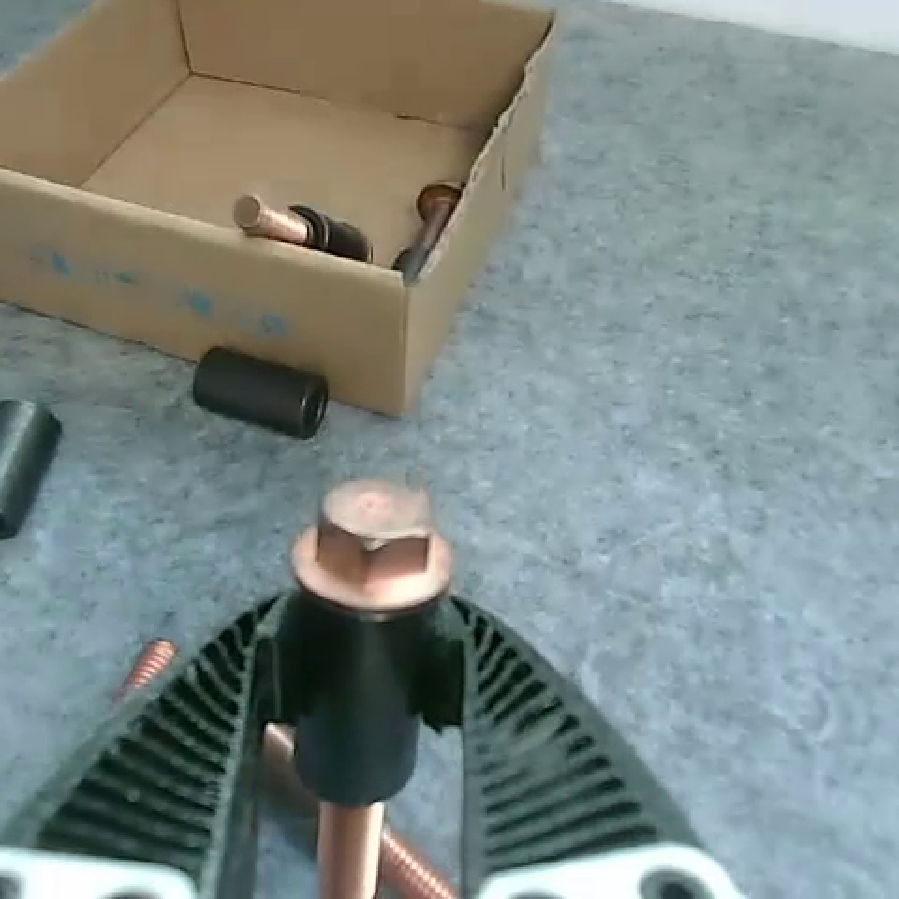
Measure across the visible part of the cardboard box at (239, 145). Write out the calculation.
True size ≈ 16.2 cm
Opposite edges: (8, 73), (500, 226)
Size in the image = sqrt((500 - 8)^2 + (226 - 73)^2) = 515 px
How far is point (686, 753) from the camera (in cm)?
18.4
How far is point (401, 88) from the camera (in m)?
0.33
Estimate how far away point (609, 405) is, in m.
0.25
